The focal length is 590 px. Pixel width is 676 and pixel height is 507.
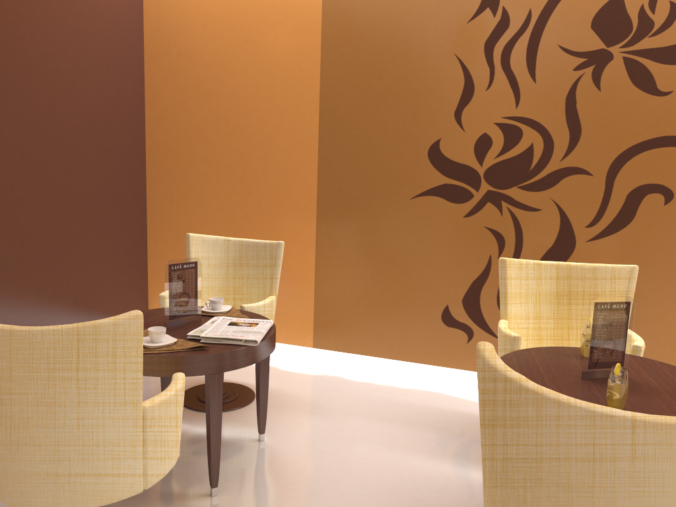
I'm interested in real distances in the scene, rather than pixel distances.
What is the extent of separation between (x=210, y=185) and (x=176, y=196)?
0.34 metres

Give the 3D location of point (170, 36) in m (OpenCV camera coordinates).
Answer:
(-1.30, -1.69, 4.56)

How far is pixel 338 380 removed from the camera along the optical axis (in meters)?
4.11

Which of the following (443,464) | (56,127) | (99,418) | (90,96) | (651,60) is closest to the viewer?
(99,418)

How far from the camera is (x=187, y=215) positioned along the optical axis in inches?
186

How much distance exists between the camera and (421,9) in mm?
3890

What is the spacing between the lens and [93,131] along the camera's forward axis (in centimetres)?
422

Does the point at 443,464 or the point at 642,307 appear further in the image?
the point at 642,307

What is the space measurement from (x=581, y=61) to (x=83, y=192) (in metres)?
3.44

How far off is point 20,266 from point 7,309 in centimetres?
28

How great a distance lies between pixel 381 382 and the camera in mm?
4098

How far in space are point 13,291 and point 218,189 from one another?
1.61 m

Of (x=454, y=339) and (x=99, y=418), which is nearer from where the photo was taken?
(x=99, y=418)

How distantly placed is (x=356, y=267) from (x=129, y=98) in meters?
2.20

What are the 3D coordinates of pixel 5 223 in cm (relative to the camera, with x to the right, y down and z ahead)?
(-202, -18, 357)

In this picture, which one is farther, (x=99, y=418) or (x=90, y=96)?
(x=90, y=96)

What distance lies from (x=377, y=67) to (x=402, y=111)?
357 millimetres

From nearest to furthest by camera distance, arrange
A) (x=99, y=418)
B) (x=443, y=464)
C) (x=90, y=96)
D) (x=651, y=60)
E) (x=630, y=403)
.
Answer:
1. (x=99, y=418)
2. (x=630, y=403)
3. (x=443, y=464)
4. (x=651, y=60)
5. (x=90, y=96)

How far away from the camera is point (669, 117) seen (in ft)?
11.4

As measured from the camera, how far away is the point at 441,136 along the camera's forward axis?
3956 millimetres

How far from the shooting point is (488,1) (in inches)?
147

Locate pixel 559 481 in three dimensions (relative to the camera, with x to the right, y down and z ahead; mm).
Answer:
(523, 538, 1381)

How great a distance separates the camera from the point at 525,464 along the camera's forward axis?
145cm
